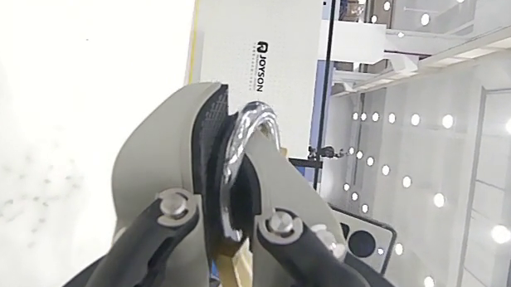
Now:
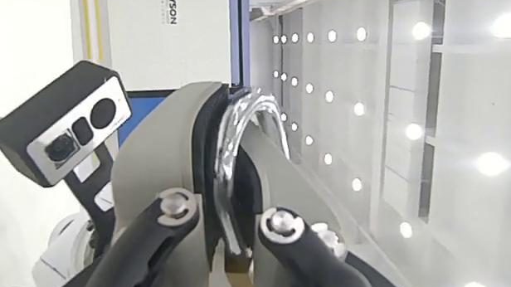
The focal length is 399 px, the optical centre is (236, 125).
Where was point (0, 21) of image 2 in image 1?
[135, 84]
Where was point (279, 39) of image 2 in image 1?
[358, 116]
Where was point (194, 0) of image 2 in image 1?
[281, 71]
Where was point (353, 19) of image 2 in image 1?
[440, 105]
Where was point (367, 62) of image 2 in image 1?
[452, 151]
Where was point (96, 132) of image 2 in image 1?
hidden
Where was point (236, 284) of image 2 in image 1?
out of view
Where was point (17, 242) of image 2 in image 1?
out of view
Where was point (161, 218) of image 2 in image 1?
on the gripper
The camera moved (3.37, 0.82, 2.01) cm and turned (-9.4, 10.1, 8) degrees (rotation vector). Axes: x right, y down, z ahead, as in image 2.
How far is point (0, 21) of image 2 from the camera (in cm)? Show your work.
In image 1: (135, 84)
Lens distortion: too large to triangulate
Estimated depth: about 37.7 cm
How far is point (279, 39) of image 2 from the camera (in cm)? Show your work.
In image 1: (358, 116)
Lens distortion: small
Without the rotation = (358, 116) rotated by (9.4, -10.1, -8) degrees = (279, 39)
Disparity in x = 279 - 279 = 0 px, too small to triangulate
Estimated depth: about 687.1 cm
